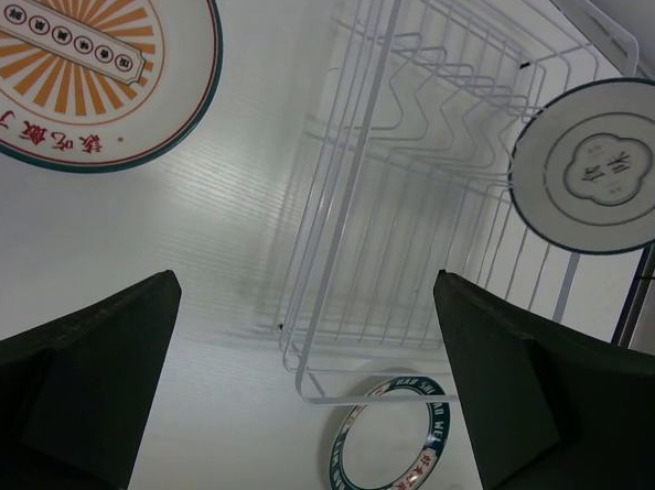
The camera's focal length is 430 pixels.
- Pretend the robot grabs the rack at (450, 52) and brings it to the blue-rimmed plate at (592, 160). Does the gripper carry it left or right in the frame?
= right
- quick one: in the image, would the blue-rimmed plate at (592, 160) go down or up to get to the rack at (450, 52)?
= up
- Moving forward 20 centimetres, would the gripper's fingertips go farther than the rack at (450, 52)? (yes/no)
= No.
